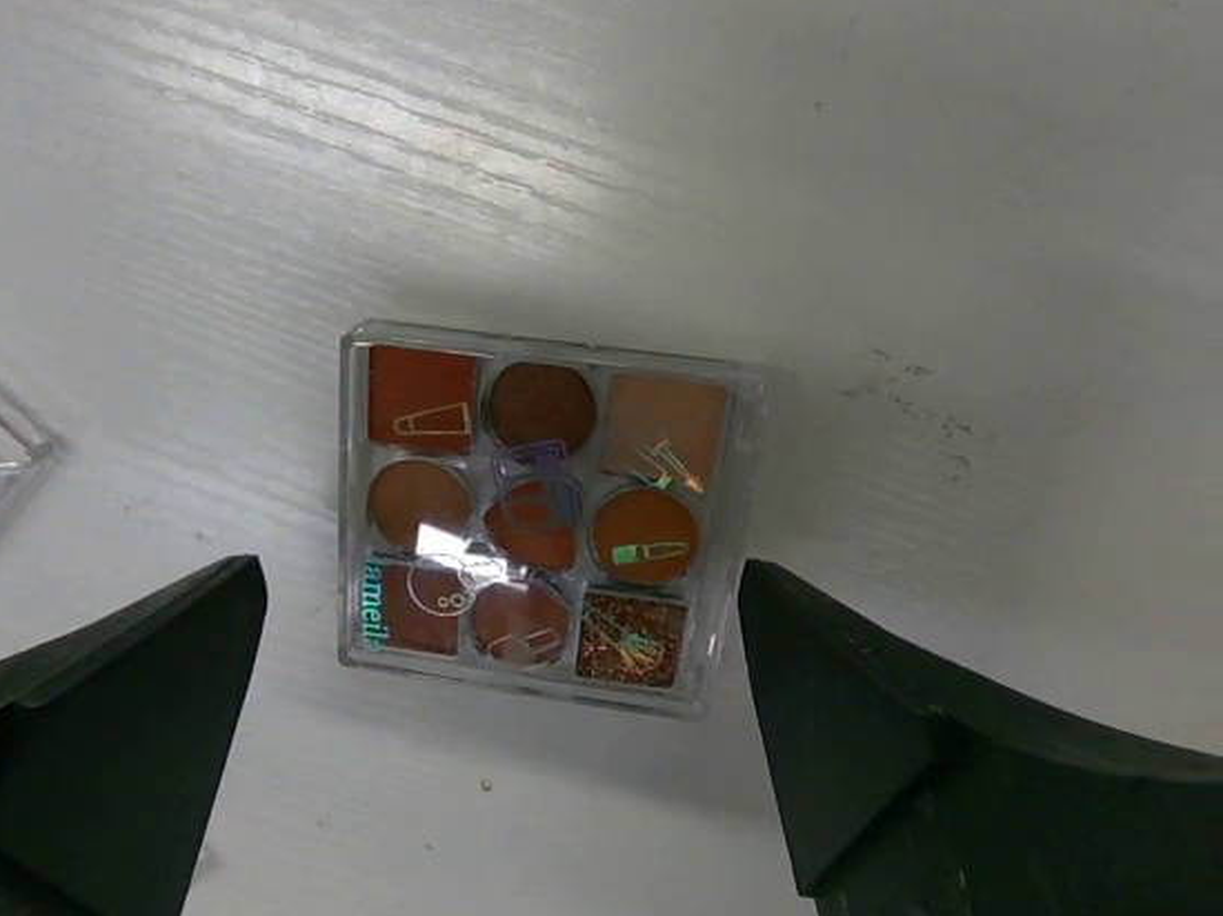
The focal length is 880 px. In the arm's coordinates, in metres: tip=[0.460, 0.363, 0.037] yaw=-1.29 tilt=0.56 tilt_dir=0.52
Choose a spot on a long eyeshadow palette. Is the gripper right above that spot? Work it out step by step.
Long eyeshadow palette: at (543, 490)
Where the gripper would land: (506, 557)
Error right in the picture ≈ 0.006 m
Error up in the picture ≈ 0.014 m
Picture right, in the arm's axes = (cos(yaw), sin(yaw)) = (cos(-1.29), sin(-1.29)) = (0.277, -0.961)
Picture up, in the arm's axes = (-sin(yaw), cos(yaw)) = (0.961, 0.277)
Move = error right × picture right + error up × picture up = 0.006 × (0.277, -0.961) + 0.014 × (0.961, 0.277) = (0.015, -0.002) m
Target = tip + move = (0.460, 0.363) + (0.015, -0.002) = (0.475, 0.361) m
Length of the move = √(0.015² + (-0.002)²) = 0.015 m
Lined up (within 0.02 m)? 0.015 < 0.02, so yes
